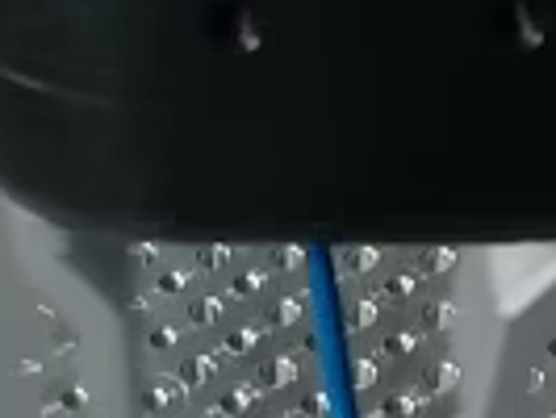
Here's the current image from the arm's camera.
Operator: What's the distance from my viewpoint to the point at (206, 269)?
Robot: around 0.338 m
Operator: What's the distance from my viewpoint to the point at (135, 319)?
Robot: around 0.326 m
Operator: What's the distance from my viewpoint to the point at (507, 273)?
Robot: around 0.332 m
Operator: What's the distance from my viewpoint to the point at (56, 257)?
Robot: around 0.346 m
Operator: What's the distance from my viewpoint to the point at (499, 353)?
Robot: around 0.312 m
